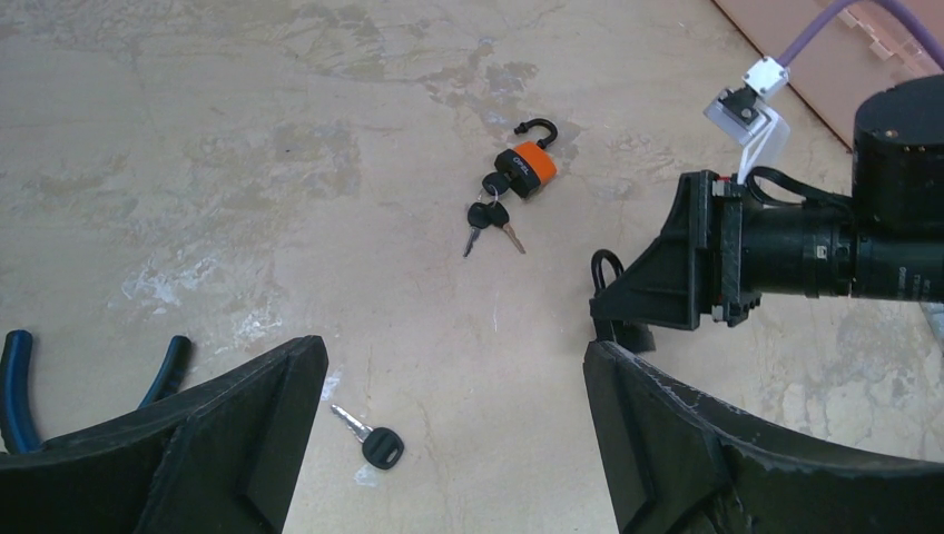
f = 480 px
Using column numbers that increase to the right, is the column of the small key located at (x=382, y=447) the bigger number compared with the padlock? -> no
If you sort the small key located at (x=382, y=447) and the padlock by x ascending, which is at index 0, the padlock or the small key located at (x=382, y=447)? -> the small key
